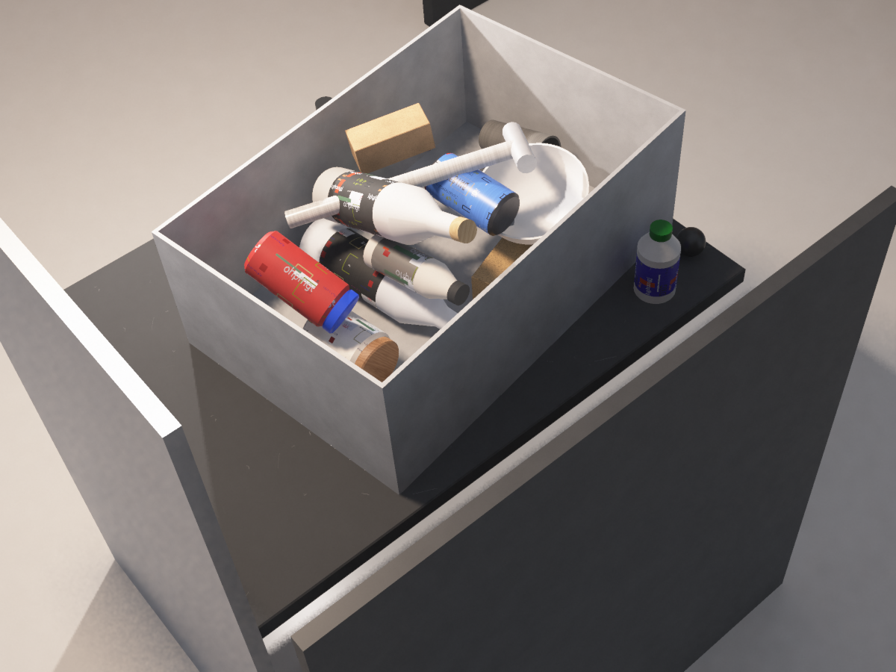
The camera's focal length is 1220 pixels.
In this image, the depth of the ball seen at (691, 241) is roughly 1.73 m.
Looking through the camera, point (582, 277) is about 1.64 m away.
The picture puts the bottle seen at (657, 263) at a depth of 1.65 m.
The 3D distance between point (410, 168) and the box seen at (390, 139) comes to 0.25 m.
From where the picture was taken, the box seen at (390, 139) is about 1.67 m away.
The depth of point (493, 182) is 1.64 m.
